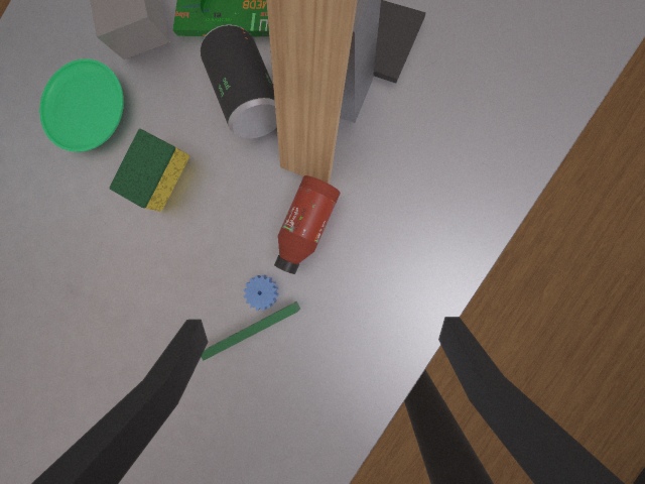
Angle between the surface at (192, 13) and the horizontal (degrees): 0 degrees
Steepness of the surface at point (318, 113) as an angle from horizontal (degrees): 60 degrees
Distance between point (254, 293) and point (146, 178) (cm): 21.5 cm
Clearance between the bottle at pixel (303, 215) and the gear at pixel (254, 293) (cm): 2.5 cm
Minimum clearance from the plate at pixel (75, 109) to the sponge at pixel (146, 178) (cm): 6.4 cm
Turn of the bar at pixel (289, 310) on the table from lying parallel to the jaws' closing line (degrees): 27 degrees
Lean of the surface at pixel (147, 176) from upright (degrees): 90 degrees
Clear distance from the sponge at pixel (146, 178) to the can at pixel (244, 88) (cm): 8.3 cm
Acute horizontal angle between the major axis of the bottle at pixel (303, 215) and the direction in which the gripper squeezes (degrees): 65 degrees
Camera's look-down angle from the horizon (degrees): 82 degrees
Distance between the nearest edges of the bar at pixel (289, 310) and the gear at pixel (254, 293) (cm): 1.0 cm
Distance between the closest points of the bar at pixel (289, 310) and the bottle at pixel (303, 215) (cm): 4.0 cm
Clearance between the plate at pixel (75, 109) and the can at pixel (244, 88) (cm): 15.4 cm
